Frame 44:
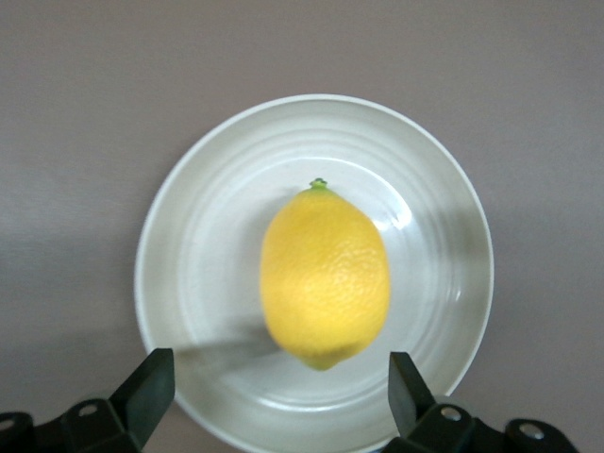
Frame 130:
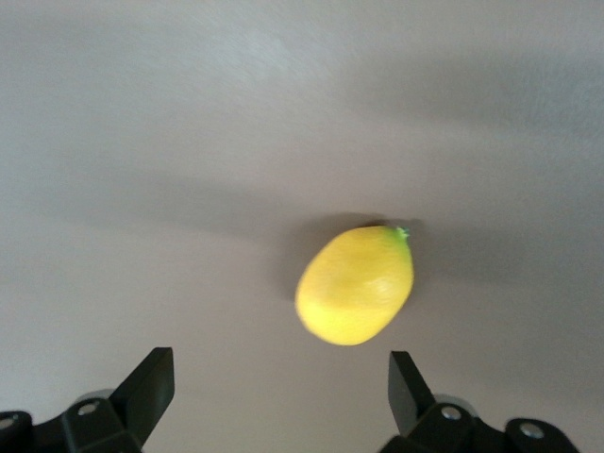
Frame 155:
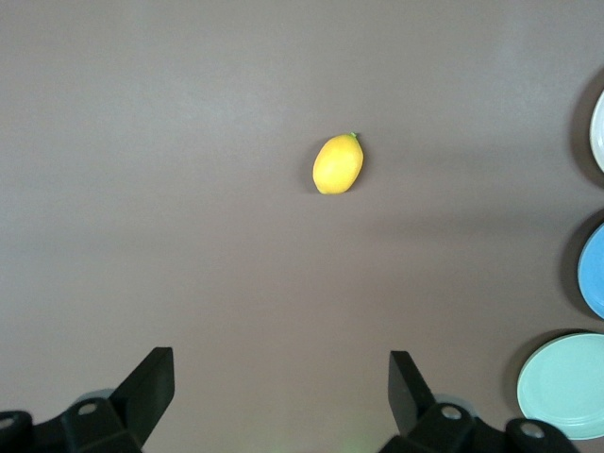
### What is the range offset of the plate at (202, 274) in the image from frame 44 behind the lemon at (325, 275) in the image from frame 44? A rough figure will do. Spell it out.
five centimetres

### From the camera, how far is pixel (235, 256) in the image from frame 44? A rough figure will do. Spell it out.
twenty centimetres

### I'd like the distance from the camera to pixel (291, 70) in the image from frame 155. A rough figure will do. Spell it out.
fifty-two centimetres

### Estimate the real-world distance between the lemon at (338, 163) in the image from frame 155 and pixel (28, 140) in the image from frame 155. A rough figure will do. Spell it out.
fifty centimetres

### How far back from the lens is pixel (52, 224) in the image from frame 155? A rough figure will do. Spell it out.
sixty-one centimetres

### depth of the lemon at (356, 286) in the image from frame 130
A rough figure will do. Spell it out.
twenty-two centimetres

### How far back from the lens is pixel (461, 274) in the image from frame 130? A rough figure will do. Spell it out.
twenty-five centimetres

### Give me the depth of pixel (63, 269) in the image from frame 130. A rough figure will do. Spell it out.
thirty-two centimetres

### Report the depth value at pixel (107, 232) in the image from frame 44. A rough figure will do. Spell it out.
nineteen centimetres

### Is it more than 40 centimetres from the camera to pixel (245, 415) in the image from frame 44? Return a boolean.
false

